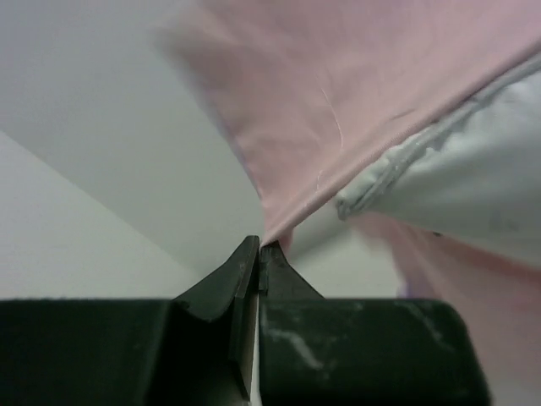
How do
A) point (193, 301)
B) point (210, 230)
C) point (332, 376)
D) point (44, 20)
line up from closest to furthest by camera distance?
1. point (332, 376)
2. point (193, 301)
3. point (44, 20)
4. point (210, 230)

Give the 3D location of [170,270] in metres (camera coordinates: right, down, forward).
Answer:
(-0.248, 0.151, 0.797)

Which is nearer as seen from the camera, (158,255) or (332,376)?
(332,376)

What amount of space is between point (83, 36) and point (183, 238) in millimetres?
467

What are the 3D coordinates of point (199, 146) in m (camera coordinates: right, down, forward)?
(-0.147, -0.121, 0.660)

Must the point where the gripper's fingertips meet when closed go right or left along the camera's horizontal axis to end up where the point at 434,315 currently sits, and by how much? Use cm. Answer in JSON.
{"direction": "right", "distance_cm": 2.3}

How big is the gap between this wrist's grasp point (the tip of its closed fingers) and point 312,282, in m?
0.639

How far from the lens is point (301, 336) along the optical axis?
0.032 metres

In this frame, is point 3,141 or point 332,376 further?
point 3,141

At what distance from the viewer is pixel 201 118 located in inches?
24.46

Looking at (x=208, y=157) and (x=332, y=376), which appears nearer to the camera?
(x=332, y=376)

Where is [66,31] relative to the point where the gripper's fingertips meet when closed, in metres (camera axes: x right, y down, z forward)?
(-0.308, -0.284, 0.347)

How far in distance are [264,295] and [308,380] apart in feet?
0.182

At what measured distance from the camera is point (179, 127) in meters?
0.626

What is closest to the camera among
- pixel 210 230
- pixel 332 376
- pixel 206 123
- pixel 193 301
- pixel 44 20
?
pixel 332 376

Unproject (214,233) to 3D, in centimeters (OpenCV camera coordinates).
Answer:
(-14.6, 6.6, 82.7)

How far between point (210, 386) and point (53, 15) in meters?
0.615

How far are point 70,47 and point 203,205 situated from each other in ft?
1.256

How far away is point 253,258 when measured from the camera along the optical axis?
0.115 metres

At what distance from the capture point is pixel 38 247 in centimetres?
52.4

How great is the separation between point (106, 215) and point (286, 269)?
69.2 cm

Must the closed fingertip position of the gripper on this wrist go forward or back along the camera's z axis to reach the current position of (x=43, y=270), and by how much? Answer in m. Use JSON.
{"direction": "forward", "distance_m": 0.363}

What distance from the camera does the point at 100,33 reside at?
50.6 centimetres

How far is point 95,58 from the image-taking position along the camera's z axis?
527mm

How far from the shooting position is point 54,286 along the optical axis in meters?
0.515

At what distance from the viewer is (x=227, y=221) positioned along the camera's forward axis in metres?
0.805

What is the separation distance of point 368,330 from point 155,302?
2.2cm
